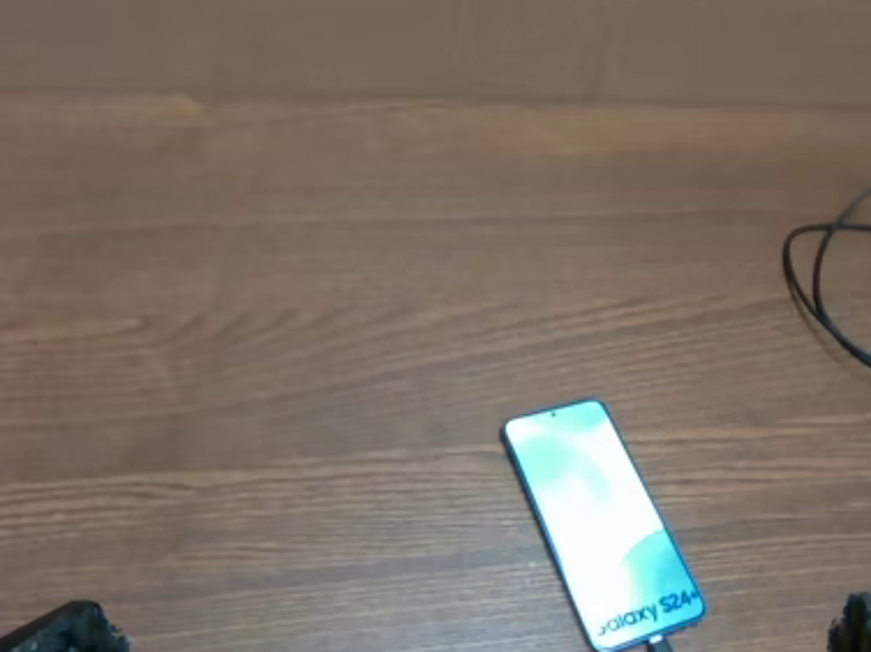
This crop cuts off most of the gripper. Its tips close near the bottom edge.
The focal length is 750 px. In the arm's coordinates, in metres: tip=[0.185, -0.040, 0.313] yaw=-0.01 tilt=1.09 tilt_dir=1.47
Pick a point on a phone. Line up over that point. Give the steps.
Phone: at (615, 553)
Where the gripper would land: below the picture
Offset right in the picture ~ 0.136 m
Offset up in the picture ~ 0.154 m
Picture right, in the arm's axes = (cos(yaw), sin(yaw)) = (cos(-0.01), sin(-0.01)) = (1.000, -0.010)
Picture up, in the arm's axes = (-sin(yaw), cos(yaw)) = (0.010, 1.000)
Move = offset right * picture right + offset up * picture up = 0.136 * (1.000, -0.010) + 0.154 * (0.010, 1.000) = (0.138, 0.153) m
Goal = tip + move = (0.185, -0.040) + (0.138, 0.153) = (0.323, 0.113) m
Length of the move = sqrt(0.138**2 + 0.153**2) = 0.206 m
Lined up to begin with (within 0.02 m)? 0.206 >= 0.02, so no
